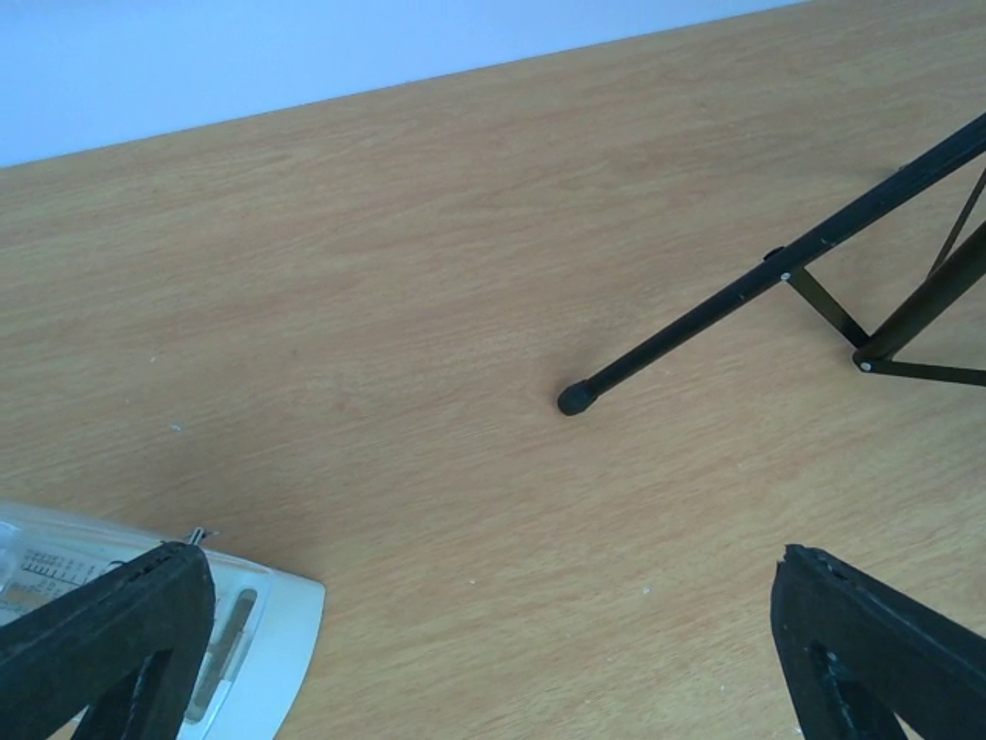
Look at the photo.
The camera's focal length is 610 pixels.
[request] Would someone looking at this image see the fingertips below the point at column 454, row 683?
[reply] no
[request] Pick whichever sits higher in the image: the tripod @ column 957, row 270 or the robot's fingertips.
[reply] the tripod @ column 957, row 270
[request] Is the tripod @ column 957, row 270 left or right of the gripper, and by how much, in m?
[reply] right: 0.251 metres
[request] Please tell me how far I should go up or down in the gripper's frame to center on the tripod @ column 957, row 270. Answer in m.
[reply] down: 0.024 metres
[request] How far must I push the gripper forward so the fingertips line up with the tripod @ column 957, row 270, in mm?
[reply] 249 millimetres
